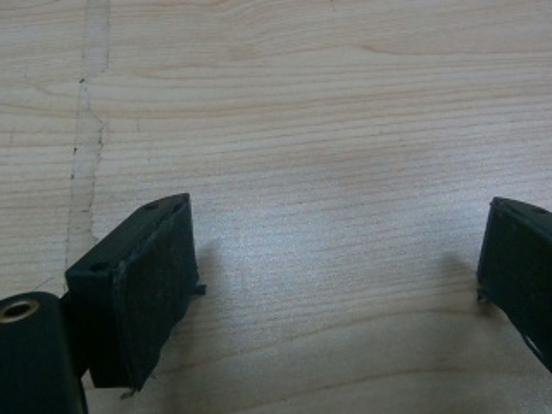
Q: Distance of pixel 547,306 from the lens, in millimeters? Answer in JSON.
A: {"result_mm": 71}
Q: What's the length of the vector from pixel 125,366 to pixel 447,26, in millimeters? Answer in JSON.
A: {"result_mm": 163}
Q: Determine the additional camera distance of pixel 87,163 over pixel 125,366. In millimeters, please. Answer in JSON.
A: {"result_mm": 65}
Q: Give me the depth of pixel 18,150. In millimeters, please. Answer in JSON.
A: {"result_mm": 137}
Q: Range to pixel 545,395, in millimeters? Answer in JSON.
A: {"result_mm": 98}
